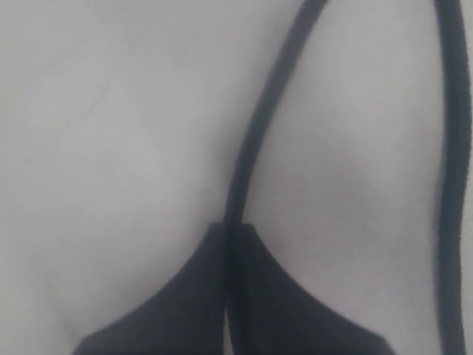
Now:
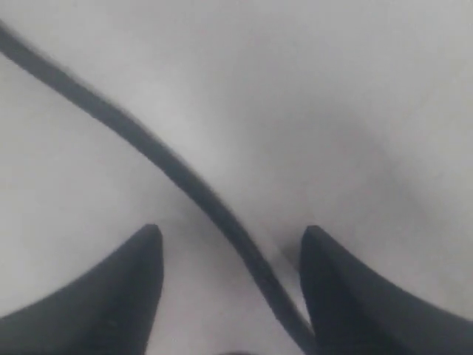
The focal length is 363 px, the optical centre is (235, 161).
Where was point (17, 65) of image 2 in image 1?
out of view
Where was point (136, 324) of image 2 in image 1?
on the gripper
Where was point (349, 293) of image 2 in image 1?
on the gripper
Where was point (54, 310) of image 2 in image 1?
on the gripper
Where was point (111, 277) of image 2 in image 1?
on the gripper
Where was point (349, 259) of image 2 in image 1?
on the gripper
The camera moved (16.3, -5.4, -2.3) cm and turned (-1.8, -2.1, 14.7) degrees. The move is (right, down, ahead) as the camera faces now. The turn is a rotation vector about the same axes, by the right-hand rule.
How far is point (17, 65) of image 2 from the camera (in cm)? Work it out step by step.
Same point in image 1: out of view, so can't triangulate
Estimated depth ≈ 13.1 cm
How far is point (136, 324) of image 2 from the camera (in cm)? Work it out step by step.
Same point in image 1: it moves with the camera, so can't triangulate
Estimated depth ≈ 9.1 cm
